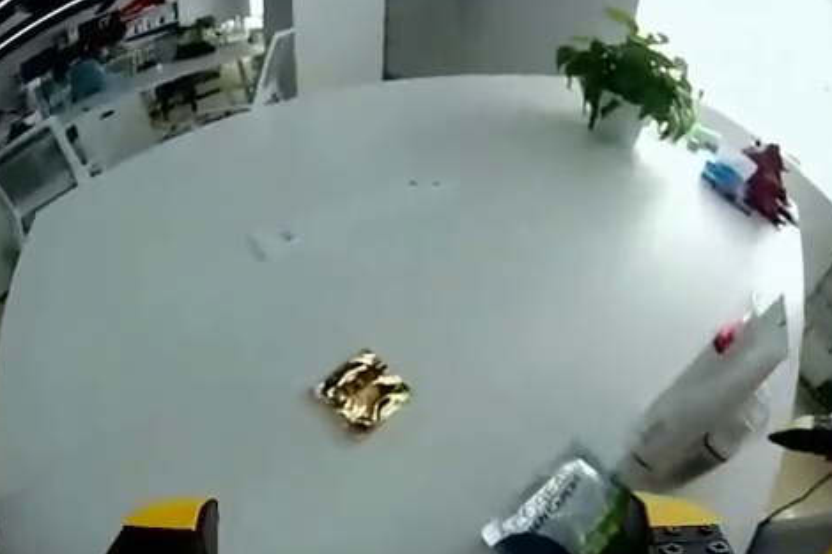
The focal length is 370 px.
Query: In the real world, how wide is the gold wrapper?
Result: approx. 57 millimetres
Query: Please tell me the depth of the white table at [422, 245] as seen from the camera.
Result: approx. 424 millimetres
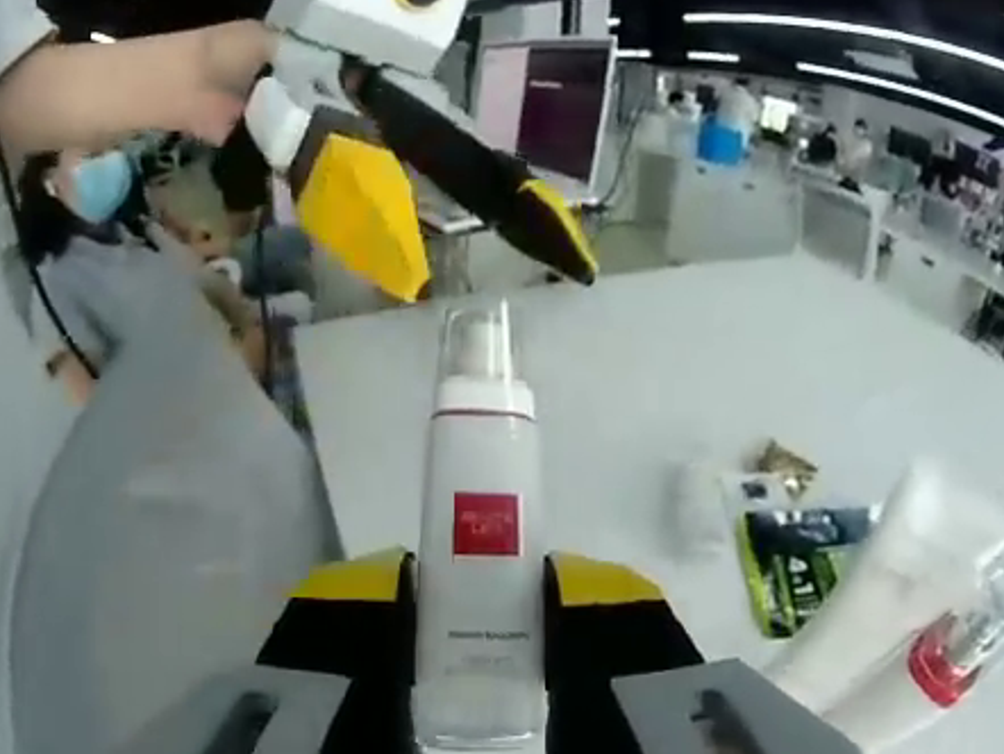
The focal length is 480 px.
Query: In the real world, how wide is the small red label?
Result: approx. 14 millimetres
Query: Please tell me the depth of the white tabletop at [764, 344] as seen from the camera.
Result: approx. 593 millimetres
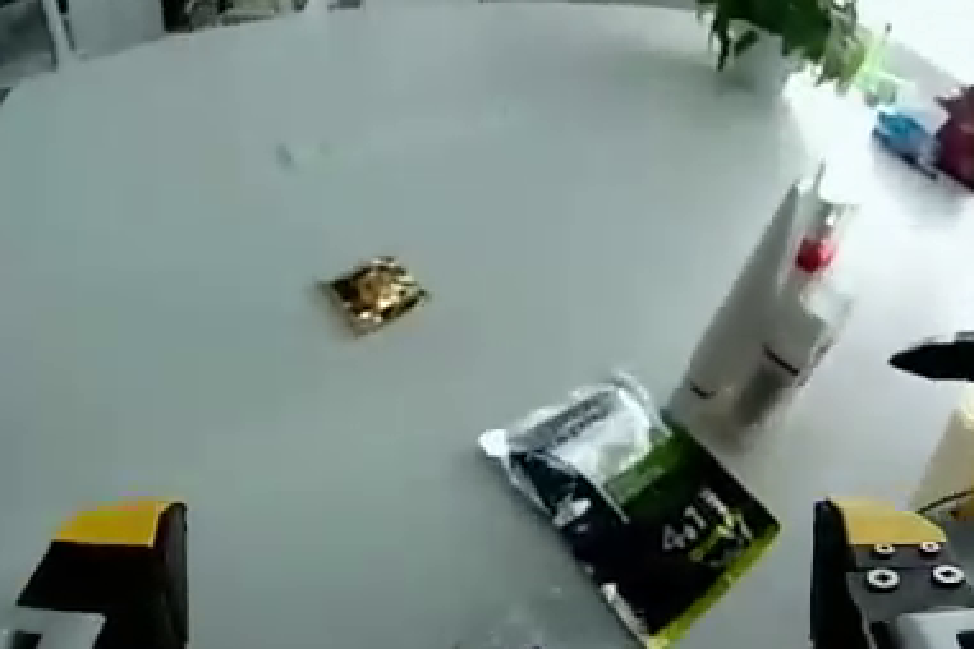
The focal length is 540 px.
Query: In the real world, how wide is the small gold wrapper?
Result: approx. 61 millimetres
Query: Please tell me the depth of the big round white table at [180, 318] as seen from the camera.
Result: approx. 348 millimetres
